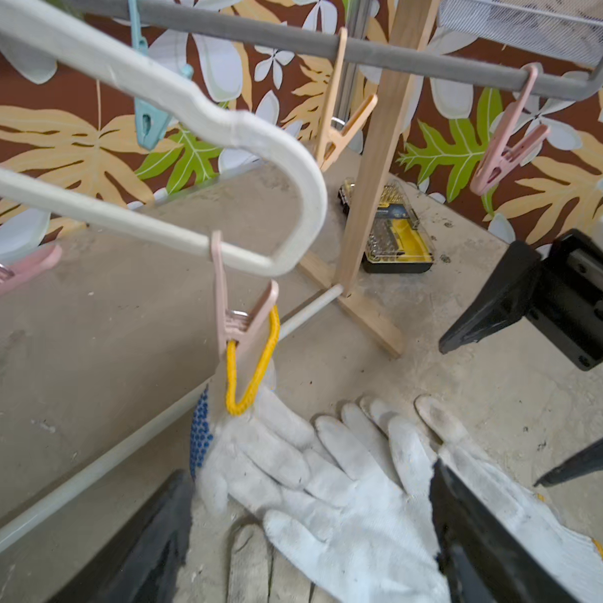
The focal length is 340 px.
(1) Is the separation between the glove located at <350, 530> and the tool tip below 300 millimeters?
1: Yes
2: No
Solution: 1: Yes
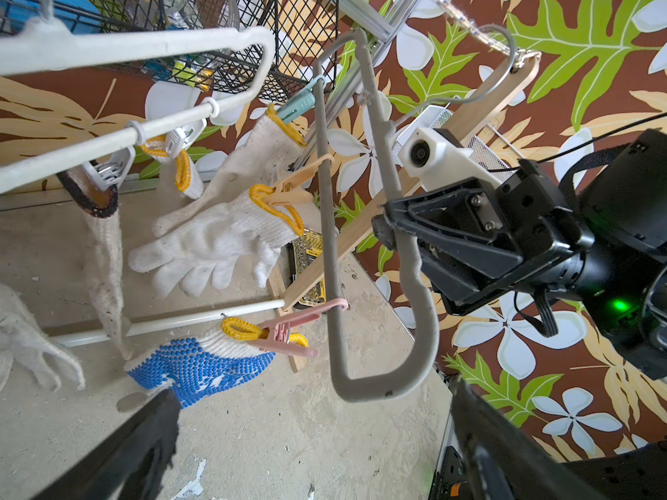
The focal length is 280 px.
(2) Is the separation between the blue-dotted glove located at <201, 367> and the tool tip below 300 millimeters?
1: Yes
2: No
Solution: 1: Yes
